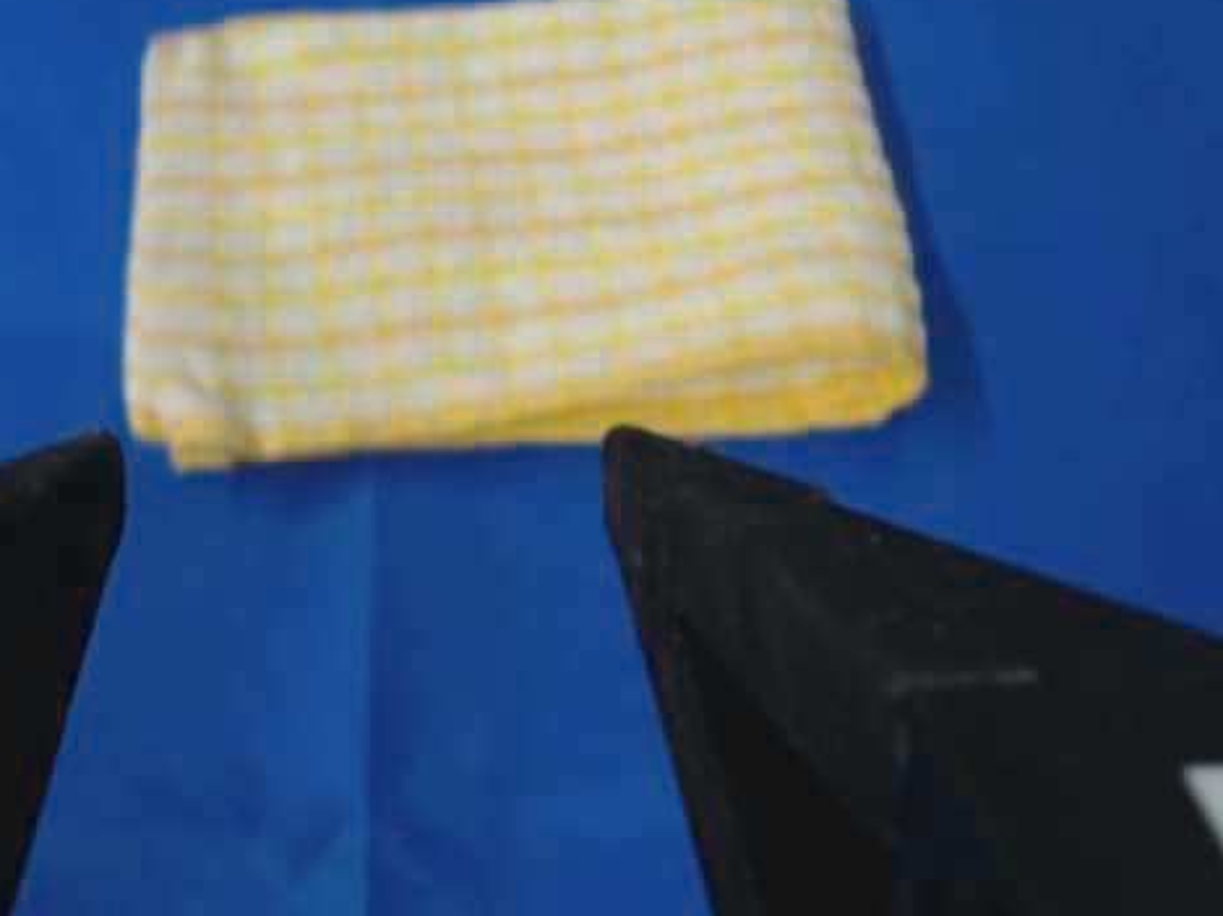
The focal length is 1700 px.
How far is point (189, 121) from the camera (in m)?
0.449
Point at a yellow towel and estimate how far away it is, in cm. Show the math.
Location: (561, 220)
Opposite edges: (131, 250), (893, 196)
Size in the image = √((893 - 131)² + (250 - 196)²) = 764 px
Actual size ≈ 18.4 cm
Distance = focal length × actual size / size in the image = 1700 × 18.4 / 764 = 40.9 cm
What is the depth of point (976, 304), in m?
0.387
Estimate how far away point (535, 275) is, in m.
0.407
